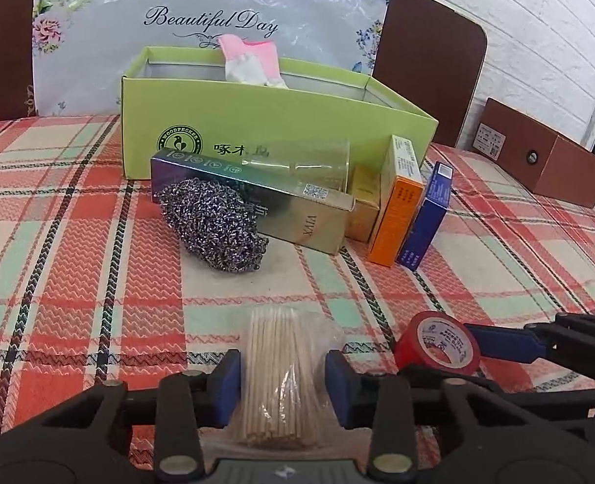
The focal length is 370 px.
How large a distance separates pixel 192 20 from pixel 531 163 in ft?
1.814

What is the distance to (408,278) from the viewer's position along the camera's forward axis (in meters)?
0.251

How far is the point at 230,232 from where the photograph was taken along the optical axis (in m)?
0.202

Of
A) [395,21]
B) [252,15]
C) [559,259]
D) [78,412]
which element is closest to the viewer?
[78,412]

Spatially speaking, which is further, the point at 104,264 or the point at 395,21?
the point at 395,21

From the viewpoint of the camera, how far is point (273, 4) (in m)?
0.406

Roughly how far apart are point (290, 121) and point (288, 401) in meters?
0.222

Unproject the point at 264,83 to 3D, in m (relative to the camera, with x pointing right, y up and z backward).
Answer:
(-0.030, 0.147, -0.315)

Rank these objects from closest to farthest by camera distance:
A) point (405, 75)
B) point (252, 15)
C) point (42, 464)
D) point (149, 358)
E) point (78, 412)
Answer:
point (42, 464)
point (78, 412)
point (149, 358)
point (252, 15)
point (405, 75)

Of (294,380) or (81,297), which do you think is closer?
(294,380)

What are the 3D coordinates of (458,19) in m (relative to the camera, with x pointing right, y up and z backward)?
(0.265, 0.369, -0.476)

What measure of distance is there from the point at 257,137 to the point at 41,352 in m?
0.220

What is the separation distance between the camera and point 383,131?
30.9 centimetres

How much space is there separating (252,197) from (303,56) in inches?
12.57

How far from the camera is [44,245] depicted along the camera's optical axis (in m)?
0.196

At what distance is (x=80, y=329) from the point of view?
15.6 centimetres

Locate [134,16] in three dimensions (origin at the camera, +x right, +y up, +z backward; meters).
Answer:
(-0.200, 0.289, -0.362)

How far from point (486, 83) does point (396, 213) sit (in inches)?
21.20

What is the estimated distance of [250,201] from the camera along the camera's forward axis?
24.2 centimetres

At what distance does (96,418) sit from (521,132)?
0.667 metres

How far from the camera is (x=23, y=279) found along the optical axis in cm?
16.9

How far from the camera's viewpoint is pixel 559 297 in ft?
0.944

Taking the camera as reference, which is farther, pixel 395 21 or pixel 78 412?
pixel 395 21
